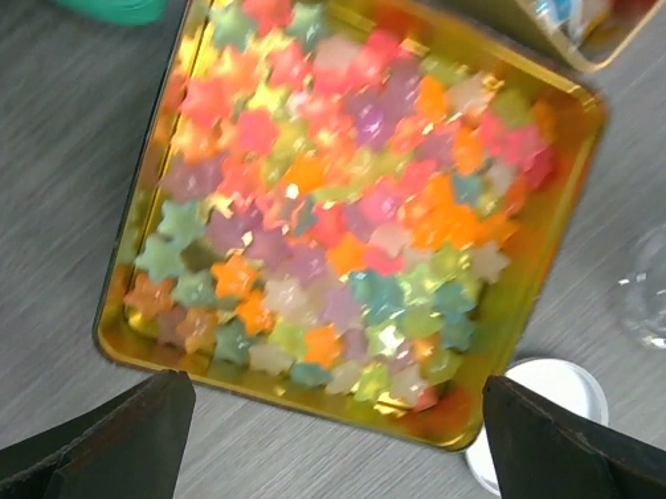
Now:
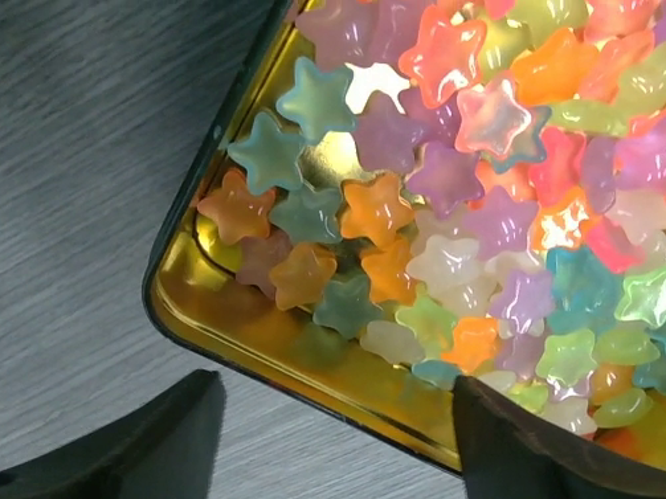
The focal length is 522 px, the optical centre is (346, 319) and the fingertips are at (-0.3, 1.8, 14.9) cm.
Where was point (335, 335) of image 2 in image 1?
[233, 364]
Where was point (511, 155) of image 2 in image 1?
[299, 225]
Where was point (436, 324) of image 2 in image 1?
[292, 337]
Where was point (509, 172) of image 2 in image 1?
[302, 235]
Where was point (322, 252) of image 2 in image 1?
[208, 310]
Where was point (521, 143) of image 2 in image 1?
[301, 217]
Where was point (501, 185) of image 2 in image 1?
[299, 243]
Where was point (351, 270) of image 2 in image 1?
[230, 318]
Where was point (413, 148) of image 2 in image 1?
[241, 235]
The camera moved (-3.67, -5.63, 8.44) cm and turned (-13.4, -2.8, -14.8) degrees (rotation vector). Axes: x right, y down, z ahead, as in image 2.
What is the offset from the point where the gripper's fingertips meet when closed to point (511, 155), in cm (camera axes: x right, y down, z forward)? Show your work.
In image 1: (299, 225)
Lens distortion: small
Without the rotation = (299, 225) rotated by (13.4, 2.8, 14.8) degrees = (366, 86)
Disparity in x = 366 − 511 = -145 px
Pixels from centre = 366 − 346 = 20 px
Depth = (focal length × move right − pixels from centre × move ahead) ÷ disparity = (522 × (-3.67) − 20 × 8.44) ÷ (-145) = (-1915.74 − 168.8) ÷ (-145) = -2084.54 ÷ (-145) = 14.4 cm
Right of the camera = (x − centre x) × depth ÷ focal length = (511 − 346) × 14.4 ÷ 522 = 4.6 cm
Down from the camera = (y − centre y) × depth ÷ focal length = (155 − 319) × 14.4 ÷ 522 = -4.5 cm
From the fingertips = (right, down, depth) − fingertips = (4.6, -4.5, 14.4) − (-0.3, 1.8, 14.9) = (4.9, -6.3, -0.5) cm
Between the fingers? no
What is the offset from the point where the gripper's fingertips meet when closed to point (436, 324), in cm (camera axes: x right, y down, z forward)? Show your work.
In image 1: (292, 337)
Lens distortion: small
Without the rotation = (292, 337) rotated by (13.4, 2.8, 14.8) degrees = (330, 204)
Disparity in y = 204 − 324 = -120 px
Pixels from centre = 204 − 319 = -115 px
Depth = (focal length × move down − pixels from centre × move ahead) ÷ disparity = (522 × (-5.63) − (-115) × 8.44) ÷ (-120) = (-2938.86 − (-970.6)) ÷ (-120) = -1968.26 ÷ (-120) = 16.4 cm
Right of the camera = (x − centre x) × depth ÷ focal length = (436 − 346) × 16.4 ÷ 522 = 2.8 cm
Down from the camera = (y − centre y) × depth ÷ focal length = (324 − 319) × 16.4 ÷ 522 = 0.2 cm
From the fingertips = (right, down, depth) − fingertips = (2.8, 0.2, 16.4) − (-0.3, 1.8, 14.9) = (3.1, -1.6, 1.5) cm
Between the fingers? no
